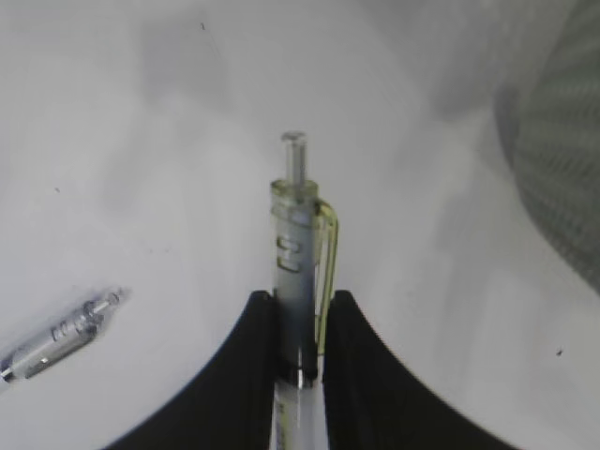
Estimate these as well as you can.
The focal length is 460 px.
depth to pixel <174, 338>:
0.209 m.
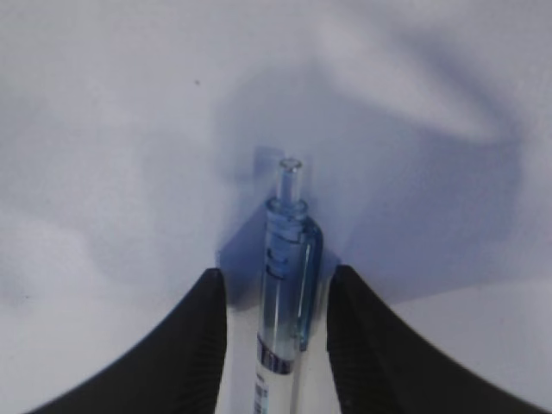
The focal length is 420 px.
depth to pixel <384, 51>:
0.095 m.
